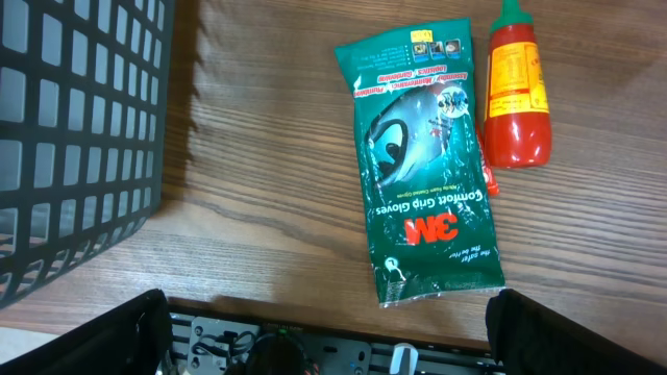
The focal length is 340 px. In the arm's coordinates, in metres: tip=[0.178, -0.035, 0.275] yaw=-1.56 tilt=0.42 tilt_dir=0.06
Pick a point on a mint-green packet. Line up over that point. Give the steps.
Mint-green packet: at (409, 68)
Where the gripper would land: (338, 207)
Gap right in the picture ≈ 0.069 m
Gap up in the picture ≈ 0.146 m
Picture right, in the arm's axes = (cos(yaw), sin(yaw)) = (cos(-1.56), sin(-1.56)) = (0.011, -1.000)
Picture up, in the arm's axes = (-sin(yaw), cos(yaw)) = (1.000, 0.011)
Move = gap right · picture right + gap up · picture up = 0.069 · (0.011, -1.000) + 0.146 · (1.000, 0.011) = (0.147, -0.067) m
New position = tip + move = (0.178, -0.035) + (0.147, -0.067) = (0.325, -0.102) m
Distance to move = √(0.147² + (-0.067)²) = 0.162 m
Lined up to begin with (within 0.02 m)? 0.162 ≥ 0.02, so no
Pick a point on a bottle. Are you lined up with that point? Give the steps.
Bottle: at (517, 123)
Where the gripper would land: (338, 207)
Gap right in the picture ≈ 0.171 m
Gap up in the picture ≈ 0.089 m
Picture right, in the arm's axes = (cos(yaw), sin(yaw)) = (cos(-1.56), sin(-1.56)) = (0.011, -1.000)
Picture up, in the arm's axes = (-sin(yaw), cos(yaw)) = (1.000, 0.011)
Move = gap right · picture right + gap up · picture up = 0.171 · (0.011, -1.000) + 0.089 · (1.000, 0.011) = (0.091, -0.170) m
New position = tip + move = (0.178, -0.035) + (0.091, -0.170) = (0.269, -0.205) m
Distance to move = √(0.091² + (-0.170)²) = 0.193 m
Lined up (within 0.02 m)? 0.193 ≥ 0.02, so no
